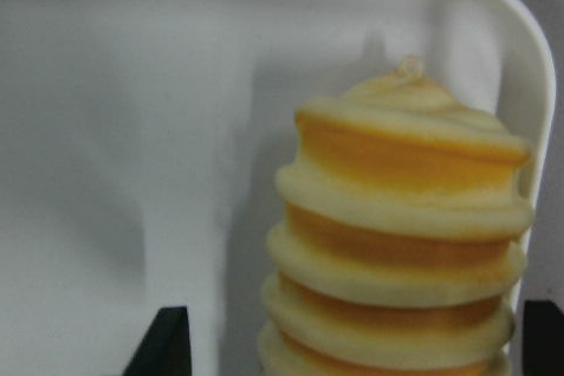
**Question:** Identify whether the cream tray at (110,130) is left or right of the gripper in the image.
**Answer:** left

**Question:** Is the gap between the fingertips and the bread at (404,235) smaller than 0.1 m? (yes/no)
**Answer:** yes

